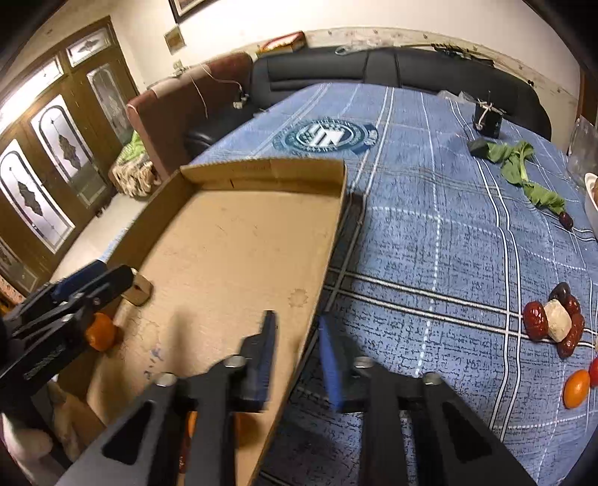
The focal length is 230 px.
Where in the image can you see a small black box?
(488, 119)

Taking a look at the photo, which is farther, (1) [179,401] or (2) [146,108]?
(2) [146,108]

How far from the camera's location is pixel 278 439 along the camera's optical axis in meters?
0.104

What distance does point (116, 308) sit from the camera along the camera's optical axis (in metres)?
0.176

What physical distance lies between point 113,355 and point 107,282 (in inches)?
3.59

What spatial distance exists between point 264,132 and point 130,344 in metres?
0.352

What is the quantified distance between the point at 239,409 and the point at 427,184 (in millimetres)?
245

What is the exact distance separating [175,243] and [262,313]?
0.427ft

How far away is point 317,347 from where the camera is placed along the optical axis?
0.136m

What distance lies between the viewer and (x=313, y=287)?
0.523ft

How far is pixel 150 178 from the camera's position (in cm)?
140.1

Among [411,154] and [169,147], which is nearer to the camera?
[411,154]

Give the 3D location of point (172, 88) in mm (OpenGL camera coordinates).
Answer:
(-731, 1007, -936)

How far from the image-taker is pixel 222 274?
18.0 cm

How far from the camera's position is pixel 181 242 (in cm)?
21.4

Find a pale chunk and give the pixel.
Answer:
(557,321)

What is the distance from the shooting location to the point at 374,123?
1.004 feet

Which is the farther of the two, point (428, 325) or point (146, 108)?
point (146, 108)

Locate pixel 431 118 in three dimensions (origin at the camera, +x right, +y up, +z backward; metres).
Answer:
(0.246, 0.253, -0.306)
